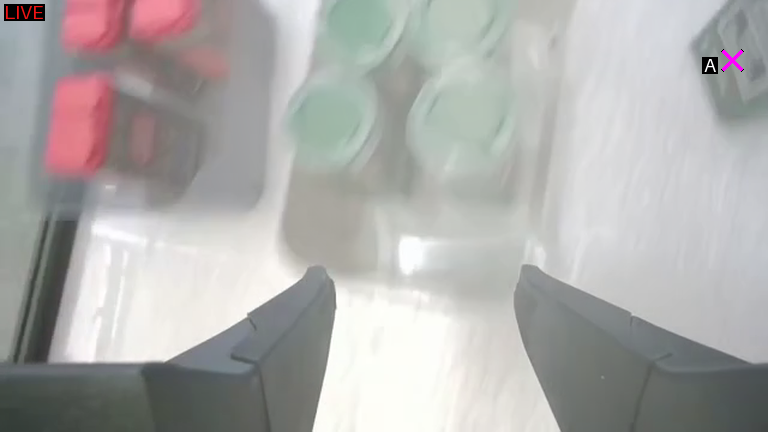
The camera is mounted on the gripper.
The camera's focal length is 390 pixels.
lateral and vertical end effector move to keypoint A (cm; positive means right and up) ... 18.0, 6.7
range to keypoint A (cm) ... 21.3
